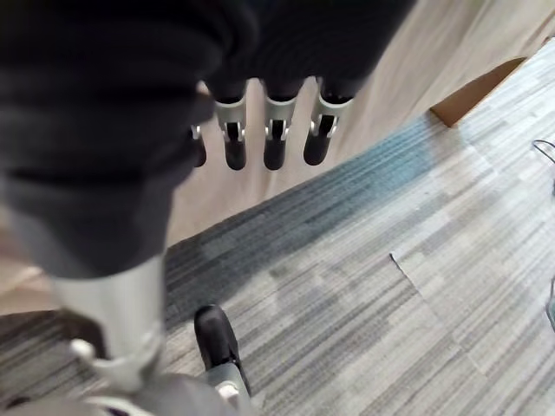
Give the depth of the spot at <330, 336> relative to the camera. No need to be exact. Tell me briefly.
I'd estimate 57 cm.

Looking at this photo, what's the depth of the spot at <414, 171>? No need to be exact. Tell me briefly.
I'd estimate 77 cm.

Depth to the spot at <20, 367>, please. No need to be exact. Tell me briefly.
That's 47 cm.

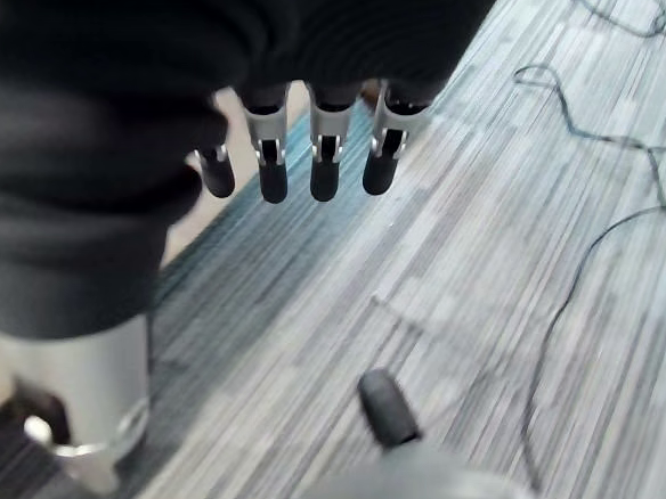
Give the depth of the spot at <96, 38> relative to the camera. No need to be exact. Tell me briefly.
I'd estimate 6 cm.

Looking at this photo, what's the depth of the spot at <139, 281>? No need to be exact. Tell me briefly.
I'd estimate 13 cm.

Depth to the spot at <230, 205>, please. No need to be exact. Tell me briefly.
That's 71 cm.

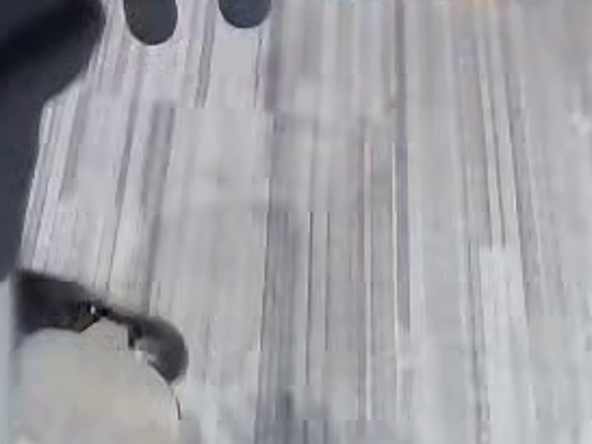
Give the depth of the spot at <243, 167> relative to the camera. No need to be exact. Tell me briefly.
I'd estimate 103 cm.

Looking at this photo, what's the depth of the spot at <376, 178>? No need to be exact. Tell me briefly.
I'd estimate 107 cm.

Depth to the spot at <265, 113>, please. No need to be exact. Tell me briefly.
That's 108 cm.

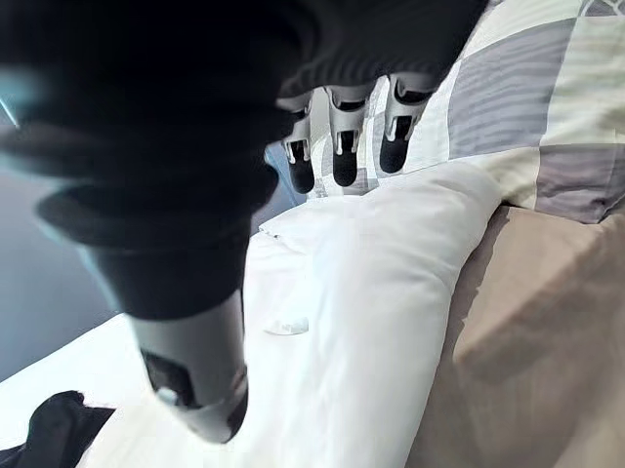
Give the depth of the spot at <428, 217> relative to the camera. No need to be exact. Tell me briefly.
I'd estimate 31 cm.

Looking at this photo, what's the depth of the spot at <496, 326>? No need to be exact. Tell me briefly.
I'd estimate 24 cm.

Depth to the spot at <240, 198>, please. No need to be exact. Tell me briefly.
That's 6 cm.

